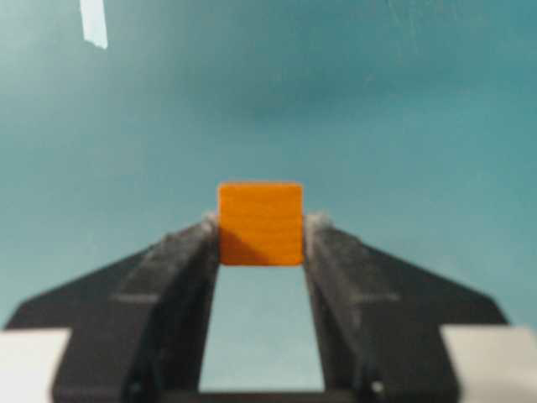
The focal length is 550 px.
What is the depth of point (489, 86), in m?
0.28
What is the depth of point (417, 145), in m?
0.29
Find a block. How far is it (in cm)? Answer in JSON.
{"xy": [261, 223], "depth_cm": 15.2}
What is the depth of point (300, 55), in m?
0.29
